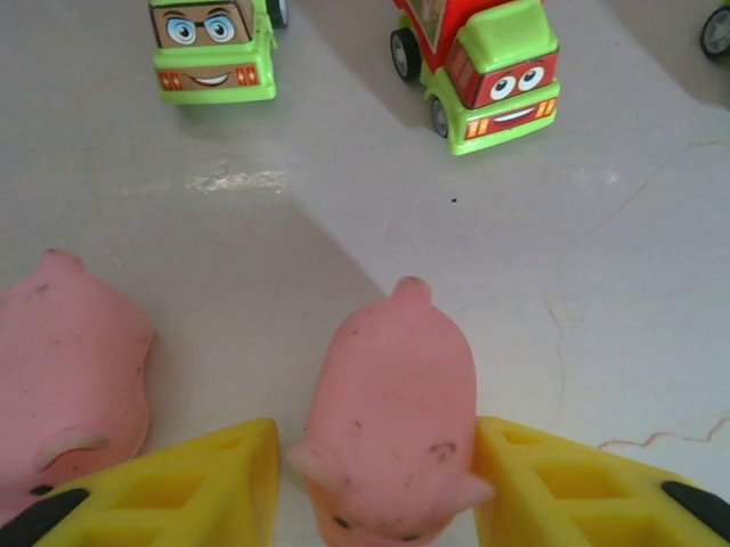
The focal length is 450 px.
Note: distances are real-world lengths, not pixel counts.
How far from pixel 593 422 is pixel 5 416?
11.2 cm

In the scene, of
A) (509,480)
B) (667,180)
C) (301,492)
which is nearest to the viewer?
(509,480)

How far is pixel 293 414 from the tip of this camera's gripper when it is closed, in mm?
18

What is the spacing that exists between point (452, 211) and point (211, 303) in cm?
6.3

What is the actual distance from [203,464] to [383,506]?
0.097 feet

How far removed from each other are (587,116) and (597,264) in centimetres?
4.4

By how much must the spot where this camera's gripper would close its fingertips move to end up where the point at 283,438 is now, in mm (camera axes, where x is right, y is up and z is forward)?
(-19, -1, 3)

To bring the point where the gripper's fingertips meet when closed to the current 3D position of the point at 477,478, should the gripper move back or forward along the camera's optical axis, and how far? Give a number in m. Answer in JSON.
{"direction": "back", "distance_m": 0.021}

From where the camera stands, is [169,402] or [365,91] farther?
[365,91]

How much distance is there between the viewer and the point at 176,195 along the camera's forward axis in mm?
115

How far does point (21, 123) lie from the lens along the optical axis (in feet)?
0.399

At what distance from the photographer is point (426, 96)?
11.7 centimetres

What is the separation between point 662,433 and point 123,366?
11.2 centimetres

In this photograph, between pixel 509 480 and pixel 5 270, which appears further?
pixel 5 270

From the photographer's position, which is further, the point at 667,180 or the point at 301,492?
the point at 667,180

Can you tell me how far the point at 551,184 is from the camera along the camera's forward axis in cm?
11.6

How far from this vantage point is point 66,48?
13.0 centimetres

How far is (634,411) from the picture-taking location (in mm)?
98

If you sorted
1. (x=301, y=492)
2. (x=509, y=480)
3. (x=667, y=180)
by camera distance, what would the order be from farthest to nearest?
(x=667, y=180)
(x=301, y=492)
(x=509, y=480)

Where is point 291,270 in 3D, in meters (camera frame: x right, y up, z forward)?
(-0.018, 0.001, 0.108)

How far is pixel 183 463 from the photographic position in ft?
0.236

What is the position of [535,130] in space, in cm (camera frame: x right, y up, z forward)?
(4.6, 3.9, 12.1)

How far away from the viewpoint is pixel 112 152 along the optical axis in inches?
4.68

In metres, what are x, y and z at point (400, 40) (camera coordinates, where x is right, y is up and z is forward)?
(0.009, 0.061, 0.116)

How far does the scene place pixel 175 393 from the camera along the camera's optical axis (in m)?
0.099

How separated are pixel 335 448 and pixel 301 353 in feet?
0.106

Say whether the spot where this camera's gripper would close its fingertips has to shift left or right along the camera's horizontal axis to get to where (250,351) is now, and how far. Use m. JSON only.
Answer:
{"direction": "left", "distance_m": 0.028}
